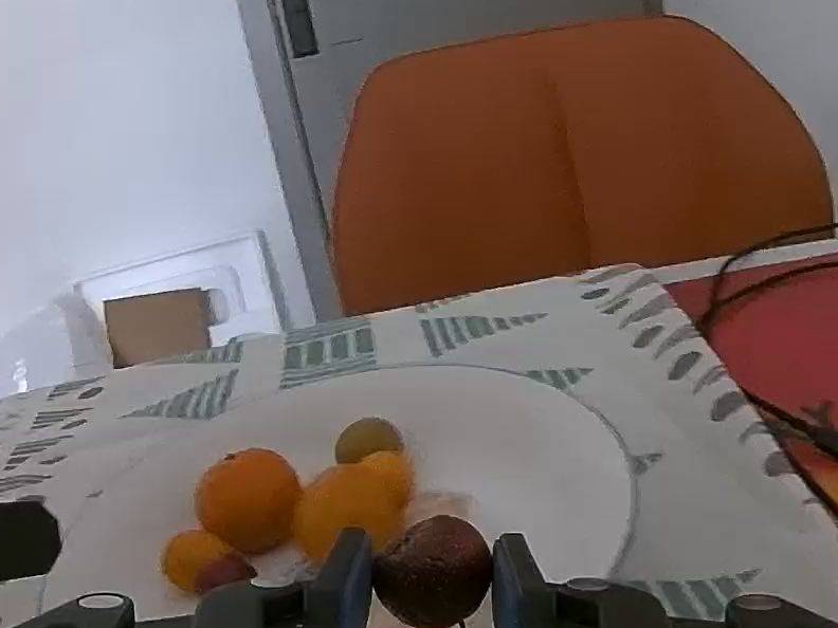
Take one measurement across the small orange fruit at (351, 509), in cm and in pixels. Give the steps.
Actual span ≈ 3.6 cm
Opposite edges: (293, 525), (392, 498)
Span in pixels = √((392 - 293)² + (525 - 498)²) = 103 px
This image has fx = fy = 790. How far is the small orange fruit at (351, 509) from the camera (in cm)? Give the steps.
Depth = focal length × actual span / span in pixels = 790 × 3.6 / 103 = 27.6 cm
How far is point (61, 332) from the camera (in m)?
1.557
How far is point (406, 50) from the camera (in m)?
1.550
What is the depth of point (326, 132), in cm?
160.3
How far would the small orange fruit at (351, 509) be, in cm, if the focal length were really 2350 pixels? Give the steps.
Depth = focal length × actual span / span in pixels = 2350 × 3.6 / 103 = 82.1 cm
